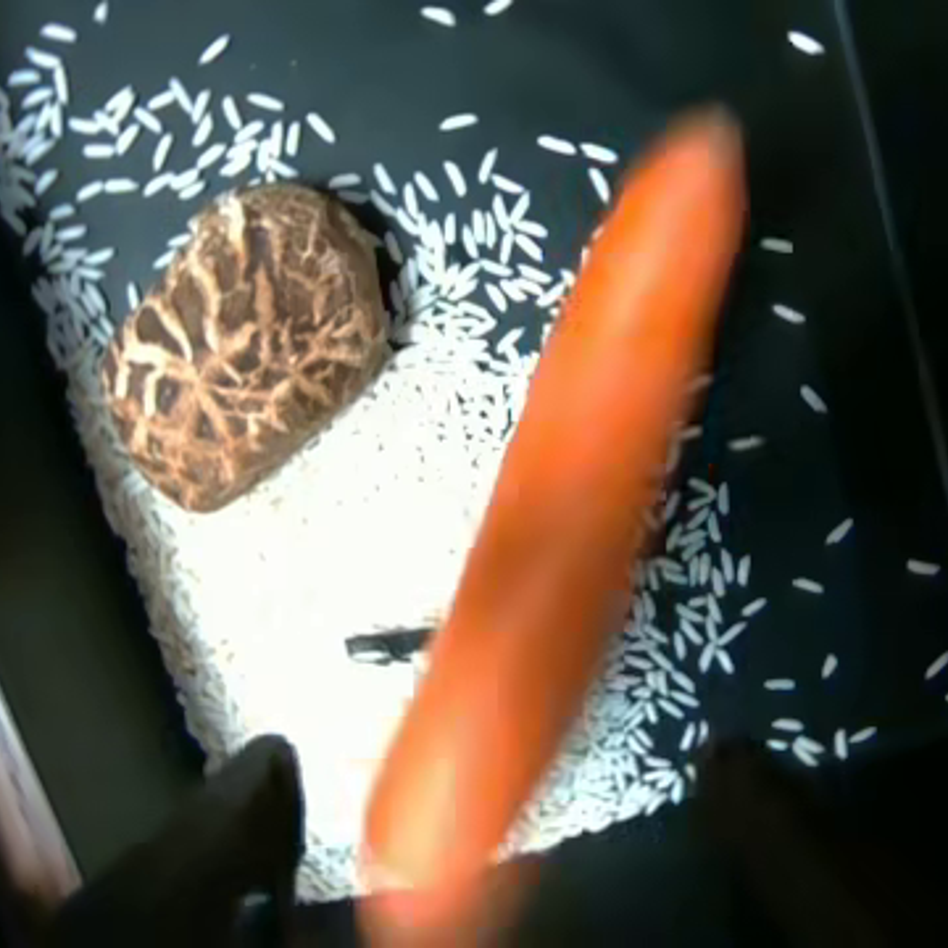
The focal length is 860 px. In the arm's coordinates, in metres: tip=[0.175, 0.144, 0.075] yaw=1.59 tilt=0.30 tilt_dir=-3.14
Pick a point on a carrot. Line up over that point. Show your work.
Carrot: at (541, 591)
Spot straight below the gripper: (497, 618)
Gap right in the image ≈ 0.007 m
Gap up in the image ≈ 0.006 m
Image right, in the arm's axes = (cos(yaw), sin(yaw)) = (cos(1.59), sin(1.59)) = (-0.019, 1.000)
Image up, in the arm's axes = (-sin(yaw), cos(yaw)) = (-1.000, -0.019)
Move = gap right × image right + gap up × image up = 0.007 × (-0.019, 1.000) + 0.006 × (-1.000, -0.019) = (-0.006, 0.007) m
Target = tip + move = (0.175, 0.144) + (-0.006, 0.007) = (0.169, 0.151) m
Distance to move = √((-0.006)² + 0.007²) = 0.009 m
Lined up before the move (within 0.02 m)? 0.009 < 0.02, so yes
